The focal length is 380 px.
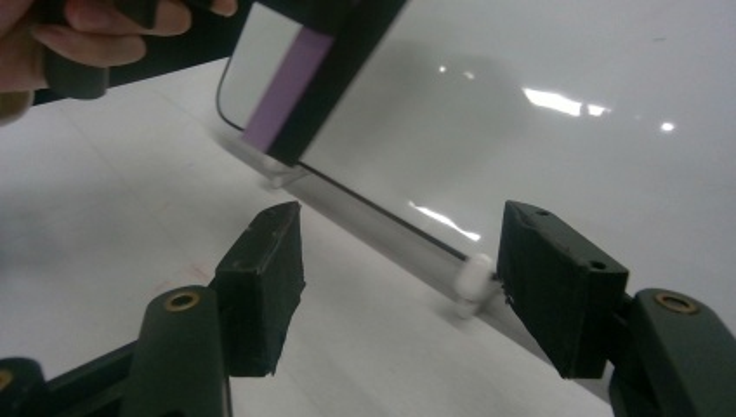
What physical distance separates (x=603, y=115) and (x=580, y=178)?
0.029 m

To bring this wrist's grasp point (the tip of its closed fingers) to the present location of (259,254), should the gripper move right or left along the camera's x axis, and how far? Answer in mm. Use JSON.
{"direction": "left", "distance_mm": 30}

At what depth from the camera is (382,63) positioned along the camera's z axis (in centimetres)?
23.8

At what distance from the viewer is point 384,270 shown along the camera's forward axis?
222 mm

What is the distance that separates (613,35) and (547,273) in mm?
144

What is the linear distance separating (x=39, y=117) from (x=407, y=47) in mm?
404

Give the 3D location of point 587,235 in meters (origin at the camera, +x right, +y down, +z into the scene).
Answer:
(0.095, 0.012, 0.162)

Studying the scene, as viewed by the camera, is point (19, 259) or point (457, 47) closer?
point (457, 47)

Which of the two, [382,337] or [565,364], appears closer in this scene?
[565,364]

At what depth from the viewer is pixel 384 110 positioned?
231 mm

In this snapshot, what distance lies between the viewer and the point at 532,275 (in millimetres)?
86

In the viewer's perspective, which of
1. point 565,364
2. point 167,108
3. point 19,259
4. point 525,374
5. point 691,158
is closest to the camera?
point 565,364

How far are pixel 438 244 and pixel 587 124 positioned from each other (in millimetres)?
89

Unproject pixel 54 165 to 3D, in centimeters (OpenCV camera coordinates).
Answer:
(-26.9, -3.6, 32.2)

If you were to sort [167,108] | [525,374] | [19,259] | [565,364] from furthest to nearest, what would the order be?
[167,108] > [19,259] > [525,374] > [565,364]

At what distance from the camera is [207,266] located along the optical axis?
0.749 ft

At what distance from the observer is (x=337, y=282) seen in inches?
8.50

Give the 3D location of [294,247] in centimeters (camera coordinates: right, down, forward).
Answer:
(-1.8, 1.0, 9.1)

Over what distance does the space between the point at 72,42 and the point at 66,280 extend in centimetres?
14.1

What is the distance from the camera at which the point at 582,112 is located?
170 millimetres

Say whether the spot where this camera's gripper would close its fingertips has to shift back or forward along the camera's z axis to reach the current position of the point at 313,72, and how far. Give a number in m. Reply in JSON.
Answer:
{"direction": "forward", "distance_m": 0.028}

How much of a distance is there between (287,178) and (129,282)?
4.88 inches

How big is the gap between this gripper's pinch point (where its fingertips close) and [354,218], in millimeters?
148

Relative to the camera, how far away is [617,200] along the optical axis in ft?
0.517

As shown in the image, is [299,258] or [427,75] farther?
[427,75]

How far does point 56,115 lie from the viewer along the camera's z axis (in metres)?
0.395

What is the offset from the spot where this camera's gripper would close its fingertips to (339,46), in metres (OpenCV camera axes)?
(-0.019, -0.064, 0.021)
